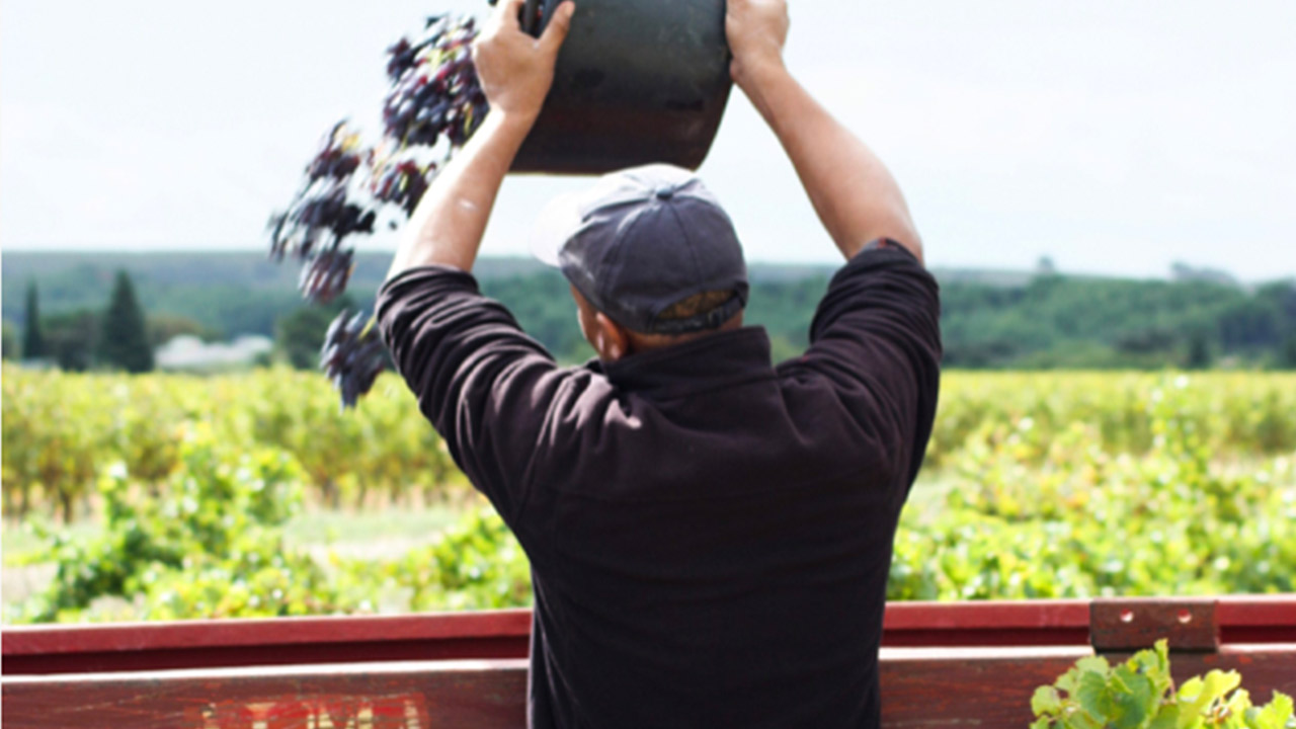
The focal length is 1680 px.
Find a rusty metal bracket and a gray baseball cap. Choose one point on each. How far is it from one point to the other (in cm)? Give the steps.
Rusty metal bracket: at (1153, 624), depth ≈ 220.0 cm
Gray baseball cap: at (646, 248), depth ≈ 170.1 cm
Gap across the image ≈ 80.7 cm
Depth gap = 220.0 − 170.1 = 49.9 cm
Distance = √(gap across the image² + depth gap²) = √(80.7² + 49.9²) = 94.9 cm
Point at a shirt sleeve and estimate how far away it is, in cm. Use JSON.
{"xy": [471, 375], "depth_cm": 172.0}
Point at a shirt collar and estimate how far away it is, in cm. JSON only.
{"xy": [694, 363], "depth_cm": 170.5}
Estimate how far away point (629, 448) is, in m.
1.66
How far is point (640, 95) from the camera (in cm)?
204.5
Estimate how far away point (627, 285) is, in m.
1.70
